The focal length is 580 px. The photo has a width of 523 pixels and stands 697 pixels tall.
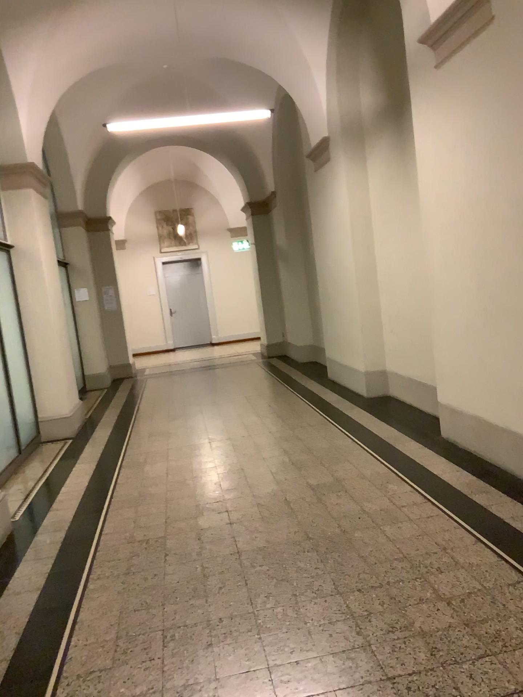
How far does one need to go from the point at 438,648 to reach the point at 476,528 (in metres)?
1.05

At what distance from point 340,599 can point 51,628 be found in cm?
131

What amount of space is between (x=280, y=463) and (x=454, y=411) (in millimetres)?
1413

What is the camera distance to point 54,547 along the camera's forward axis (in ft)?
11.5

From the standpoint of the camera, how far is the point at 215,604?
266 centimetres

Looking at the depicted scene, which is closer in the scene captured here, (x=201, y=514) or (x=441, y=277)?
(x=201, y=514)

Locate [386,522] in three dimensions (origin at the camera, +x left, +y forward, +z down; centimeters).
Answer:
(-72, 330, 103)

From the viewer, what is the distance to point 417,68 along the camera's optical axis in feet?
14.6

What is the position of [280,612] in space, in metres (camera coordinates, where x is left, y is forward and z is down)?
(-0.09, 2.54, 1.19)

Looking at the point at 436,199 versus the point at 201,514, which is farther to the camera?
the point at 436,199

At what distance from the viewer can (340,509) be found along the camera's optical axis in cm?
357

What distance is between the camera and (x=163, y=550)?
10.8ft

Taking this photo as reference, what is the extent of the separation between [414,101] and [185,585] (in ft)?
12.6

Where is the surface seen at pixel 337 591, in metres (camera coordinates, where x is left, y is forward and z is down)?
(-0.35, 2.64, 1.14)

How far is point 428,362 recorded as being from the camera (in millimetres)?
4934

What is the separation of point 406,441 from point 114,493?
2328 millimetres

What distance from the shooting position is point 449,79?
12.9 ft

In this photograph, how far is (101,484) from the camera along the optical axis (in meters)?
4.52

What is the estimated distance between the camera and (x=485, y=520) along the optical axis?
3.17m

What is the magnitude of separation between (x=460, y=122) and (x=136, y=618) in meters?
3.52
